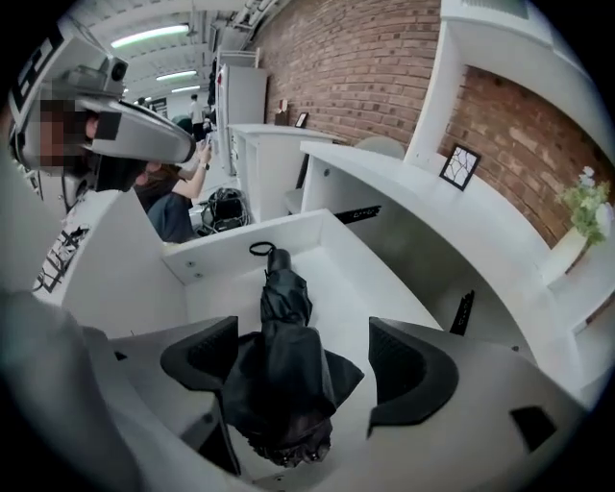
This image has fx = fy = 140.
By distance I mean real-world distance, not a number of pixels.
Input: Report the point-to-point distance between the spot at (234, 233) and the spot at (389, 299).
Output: 0.246 m
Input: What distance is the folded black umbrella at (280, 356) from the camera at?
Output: 0.087 m
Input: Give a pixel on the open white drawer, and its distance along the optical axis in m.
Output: (345, 253), 0.253 m
